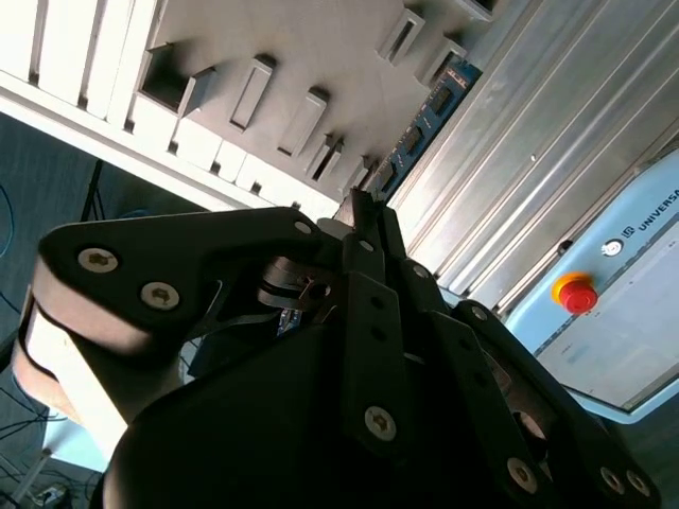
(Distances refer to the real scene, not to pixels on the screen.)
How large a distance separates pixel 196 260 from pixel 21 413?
235.1cm

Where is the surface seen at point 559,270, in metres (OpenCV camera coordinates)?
(0.196, 0.017, 0.370)

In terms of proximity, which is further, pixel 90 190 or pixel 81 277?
pixel 90 190

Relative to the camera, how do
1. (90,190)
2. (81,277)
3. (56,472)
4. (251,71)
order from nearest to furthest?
1. (81,277)
2. (251,71)
3. (90,190)
4. (56,472)

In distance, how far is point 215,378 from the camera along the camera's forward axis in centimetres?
6.9

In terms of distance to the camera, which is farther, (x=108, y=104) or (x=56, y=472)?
(x=56, y=472)

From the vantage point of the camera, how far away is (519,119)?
33.9cm

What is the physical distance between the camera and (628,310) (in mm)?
395

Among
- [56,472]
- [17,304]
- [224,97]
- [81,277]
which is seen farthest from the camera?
[56,472]

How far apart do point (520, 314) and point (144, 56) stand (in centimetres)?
37.9

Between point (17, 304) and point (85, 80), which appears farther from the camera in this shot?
point (17, 304)

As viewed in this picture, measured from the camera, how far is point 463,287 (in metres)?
0.43

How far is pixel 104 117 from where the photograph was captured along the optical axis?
35.6cm

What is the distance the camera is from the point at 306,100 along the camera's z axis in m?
0.32

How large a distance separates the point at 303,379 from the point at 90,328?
38 millimetres

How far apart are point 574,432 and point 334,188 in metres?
0.30

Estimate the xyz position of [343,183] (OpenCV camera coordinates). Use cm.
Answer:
(0.4, -5.9, 36.9)

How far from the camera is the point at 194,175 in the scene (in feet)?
1.25

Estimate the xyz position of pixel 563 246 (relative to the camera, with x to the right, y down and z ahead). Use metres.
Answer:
(0.204, -0.004, 0.378)

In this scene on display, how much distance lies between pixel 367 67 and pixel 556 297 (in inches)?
10.18

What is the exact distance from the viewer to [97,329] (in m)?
0.07

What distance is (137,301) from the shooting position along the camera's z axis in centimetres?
7.3

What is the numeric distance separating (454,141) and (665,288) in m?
0.24
